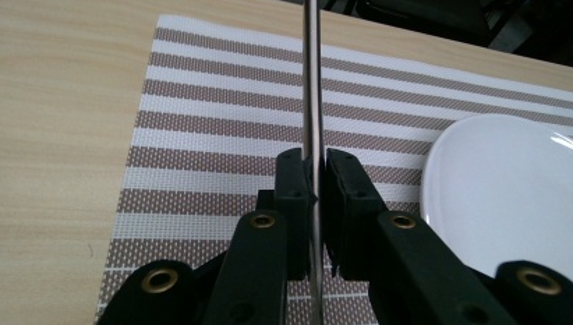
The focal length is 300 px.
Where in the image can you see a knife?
(312, 77)

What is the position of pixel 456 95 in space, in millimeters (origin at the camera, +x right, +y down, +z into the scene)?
(135, -53, 237)

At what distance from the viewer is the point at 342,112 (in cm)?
19.5

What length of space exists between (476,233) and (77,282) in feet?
0.623

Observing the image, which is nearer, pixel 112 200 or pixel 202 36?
pixel 112 200

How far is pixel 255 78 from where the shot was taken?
19.2 centimetres

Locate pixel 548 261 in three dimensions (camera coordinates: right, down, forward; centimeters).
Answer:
(14.8, 5.6, 16.8)

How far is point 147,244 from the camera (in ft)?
0.413

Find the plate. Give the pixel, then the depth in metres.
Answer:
(510, 182), 0.192 metres

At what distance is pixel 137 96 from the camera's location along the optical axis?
0.534ft

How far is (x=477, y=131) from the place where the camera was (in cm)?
19.5

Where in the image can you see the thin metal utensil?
[312, 98]

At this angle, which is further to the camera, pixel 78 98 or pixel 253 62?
pixel 253 62

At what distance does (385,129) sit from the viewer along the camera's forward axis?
7.74 inches

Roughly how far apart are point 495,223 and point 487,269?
0.031 metres

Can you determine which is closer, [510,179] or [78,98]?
[78,98]

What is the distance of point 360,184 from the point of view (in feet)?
0.279

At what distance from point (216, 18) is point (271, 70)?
58mm

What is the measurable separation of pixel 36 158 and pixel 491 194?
24.1 centimetres

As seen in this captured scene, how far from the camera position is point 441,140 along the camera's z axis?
0.178 metres
